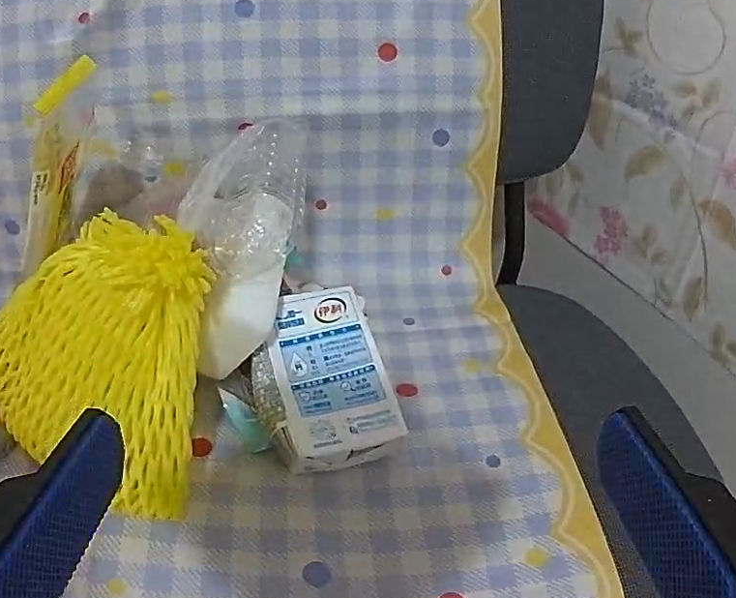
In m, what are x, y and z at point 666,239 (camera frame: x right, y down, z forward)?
(0.313, -0.057, 0.567)

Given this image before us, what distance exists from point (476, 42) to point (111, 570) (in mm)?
463

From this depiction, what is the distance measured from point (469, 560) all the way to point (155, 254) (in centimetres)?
23.7

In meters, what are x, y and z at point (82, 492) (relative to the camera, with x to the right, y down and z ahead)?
(-0.051, 0.036, 0.095)

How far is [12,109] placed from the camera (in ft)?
1.291

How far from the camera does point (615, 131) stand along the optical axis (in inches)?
23.23

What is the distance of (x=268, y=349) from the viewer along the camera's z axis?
363 mm

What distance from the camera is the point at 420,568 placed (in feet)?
1.015

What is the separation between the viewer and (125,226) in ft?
0.964

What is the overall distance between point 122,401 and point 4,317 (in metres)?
0.112

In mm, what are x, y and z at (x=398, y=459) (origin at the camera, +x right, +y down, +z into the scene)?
(20, 103, 373)

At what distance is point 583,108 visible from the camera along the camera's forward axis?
1.620 ft

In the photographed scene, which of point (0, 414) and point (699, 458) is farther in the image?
point (699, 458)

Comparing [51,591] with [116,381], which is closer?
[51,591]

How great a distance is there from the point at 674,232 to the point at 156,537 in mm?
539

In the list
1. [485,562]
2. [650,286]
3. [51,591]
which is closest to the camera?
[51,591]

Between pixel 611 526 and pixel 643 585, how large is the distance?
4.5cm

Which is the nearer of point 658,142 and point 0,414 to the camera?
point 0,414

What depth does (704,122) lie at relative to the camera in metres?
0.485

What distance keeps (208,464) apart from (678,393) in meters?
0.505

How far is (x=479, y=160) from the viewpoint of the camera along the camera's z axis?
1.654 feet

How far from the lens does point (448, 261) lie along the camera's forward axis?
541 mm

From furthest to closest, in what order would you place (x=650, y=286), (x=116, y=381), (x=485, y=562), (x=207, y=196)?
(x=650, y=286)
(x=207, y=196)
(x=485, y=562)
(x=116, y=381)
